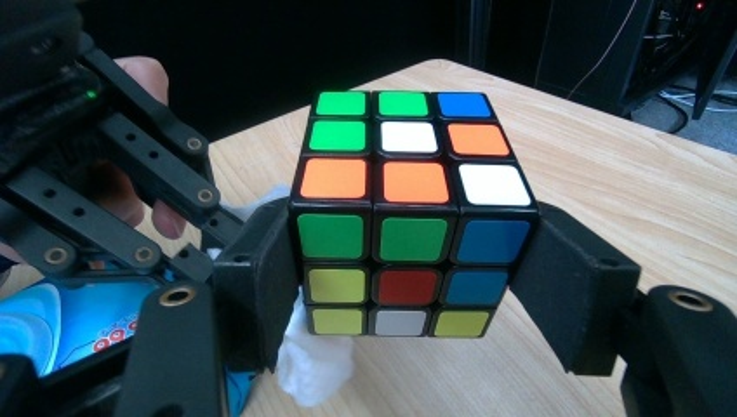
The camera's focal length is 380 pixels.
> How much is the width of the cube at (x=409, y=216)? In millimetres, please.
Around 50 millimetres across.
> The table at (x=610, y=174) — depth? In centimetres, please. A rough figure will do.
Approximately 32 centimetres.
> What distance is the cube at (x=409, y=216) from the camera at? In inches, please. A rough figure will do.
3 inches, roughly.
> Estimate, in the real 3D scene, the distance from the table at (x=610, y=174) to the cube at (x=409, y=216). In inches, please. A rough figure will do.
That's roughly 12 inches.
